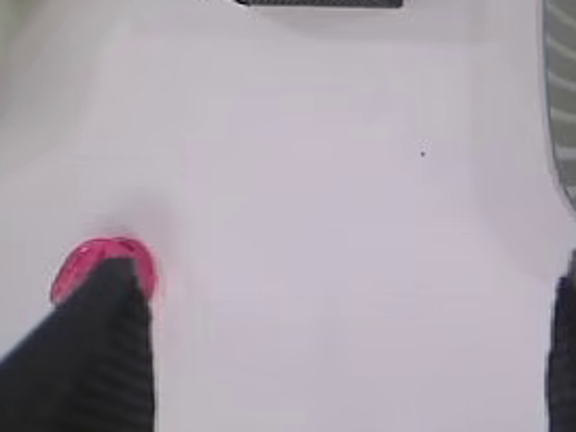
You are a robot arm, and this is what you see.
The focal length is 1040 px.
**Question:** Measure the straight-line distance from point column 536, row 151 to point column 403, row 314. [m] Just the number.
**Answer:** 0.082

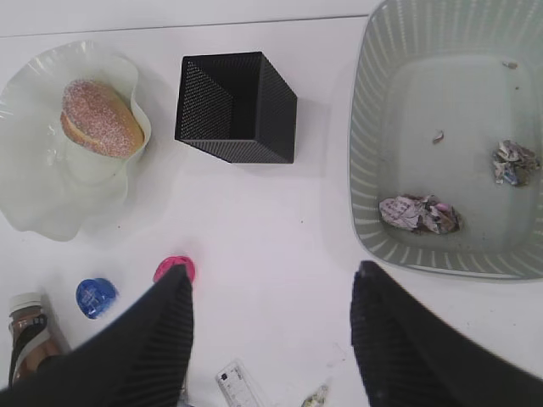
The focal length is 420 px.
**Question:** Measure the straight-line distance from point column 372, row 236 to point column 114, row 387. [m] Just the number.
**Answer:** 0.294

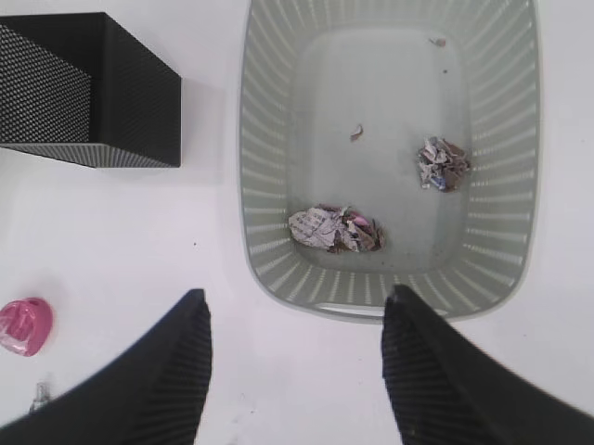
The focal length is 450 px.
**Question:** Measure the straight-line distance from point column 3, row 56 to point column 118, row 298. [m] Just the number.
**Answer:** 0.186

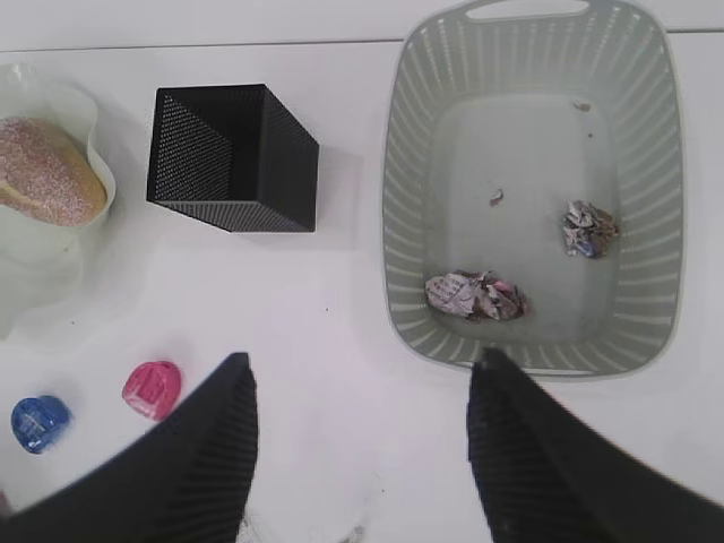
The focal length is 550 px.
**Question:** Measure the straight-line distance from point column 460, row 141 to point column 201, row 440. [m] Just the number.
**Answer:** 0.355

